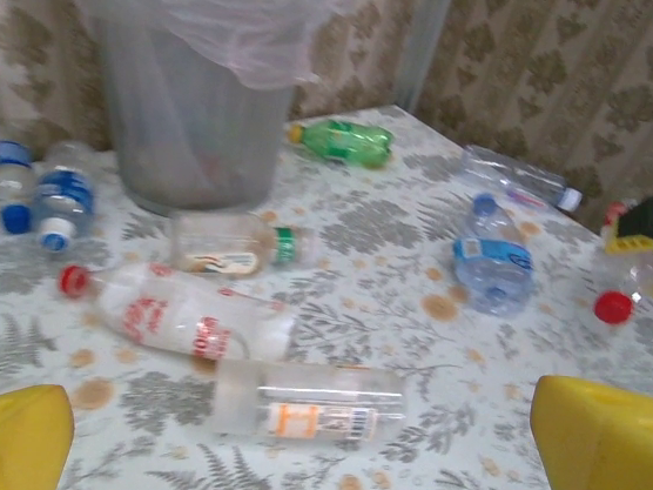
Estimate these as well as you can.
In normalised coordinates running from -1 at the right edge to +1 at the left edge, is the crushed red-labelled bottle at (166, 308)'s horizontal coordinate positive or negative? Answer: Positive.
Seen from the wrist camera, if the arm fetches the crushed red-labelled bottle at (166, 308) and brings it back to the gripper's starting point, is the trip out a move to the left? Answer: Yes.
